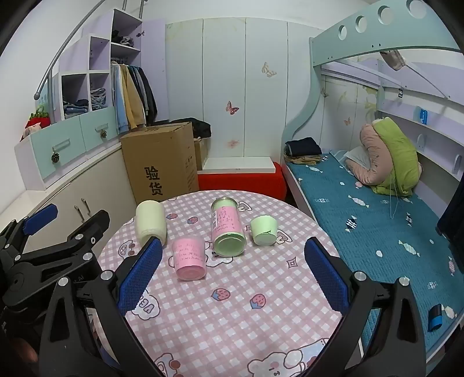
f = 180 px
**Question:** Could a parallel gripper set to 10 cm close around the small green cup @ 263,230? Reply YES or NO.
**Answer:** YES

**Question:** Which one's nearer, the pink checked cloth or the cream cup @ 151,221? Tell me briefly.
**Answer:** Should be the pink checked cloth.

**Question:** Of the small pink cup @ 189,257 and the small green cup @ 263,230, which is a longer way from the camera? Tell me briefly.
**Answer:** The small green cup, it's more distant.

